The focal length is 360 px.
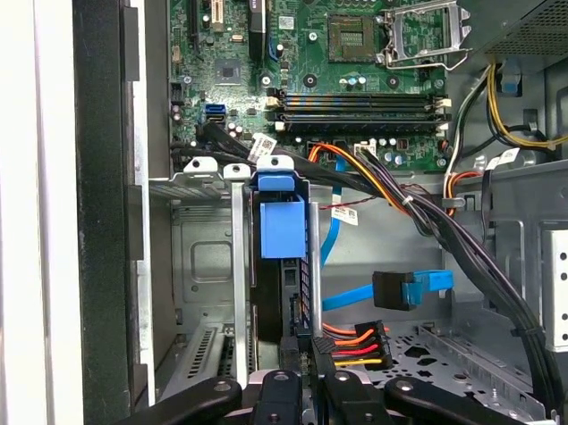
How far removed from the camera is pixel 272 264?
0.561 ft

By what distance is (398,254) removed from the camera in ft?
1.11

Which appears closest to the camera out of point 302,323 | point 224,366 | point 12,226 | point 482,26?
point 302,323

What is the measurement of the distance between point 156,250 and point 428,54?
0.934 feet

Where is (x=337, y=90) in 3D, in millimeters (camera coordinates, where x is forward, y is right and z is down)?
(316, 48, -108)

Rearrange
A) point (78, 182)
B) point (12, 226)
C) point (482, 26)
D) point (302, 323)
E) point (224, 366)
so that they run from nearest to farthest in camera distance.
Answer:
1. point (78, 182)
2. point (302, 323)
3. point (224, 366)
4. point (482, 26)
5. point (12, 226)

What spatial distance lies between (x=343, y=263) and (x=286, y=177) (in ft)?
0.62

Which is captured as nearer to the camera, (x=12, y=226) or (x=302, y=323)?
(x=302, y=323)

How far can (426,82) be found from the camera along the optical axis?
0.33 m

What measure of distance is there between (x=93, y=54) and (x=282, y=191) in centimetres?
9.8

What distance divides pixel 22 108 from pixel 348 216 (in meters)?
0.30

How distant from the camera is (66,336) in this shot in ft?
1.01

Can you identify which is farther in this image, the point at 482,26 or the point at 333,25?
the point at 333,25

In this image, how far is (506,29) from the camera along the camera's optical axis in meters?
0.26

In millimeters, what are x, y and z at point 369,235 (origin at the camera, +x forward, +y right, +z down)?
(336, 81, 22)

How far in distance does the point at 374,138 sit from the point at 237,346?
218mm

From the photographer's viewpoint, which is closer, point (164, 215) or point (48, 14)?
point (164, 215)

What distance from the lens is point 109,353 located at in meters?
0.14

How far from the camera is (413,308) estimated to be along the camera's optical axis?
0.632 ft

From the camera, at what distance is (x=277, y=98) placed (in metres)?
0.30

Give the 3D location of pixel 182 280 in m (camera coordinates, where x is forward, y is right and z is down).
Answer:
(0.312, -0.090, 0.061)

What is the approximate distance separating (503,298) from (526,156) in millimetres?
185

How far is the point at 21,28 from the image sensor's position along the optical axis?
0.31 m
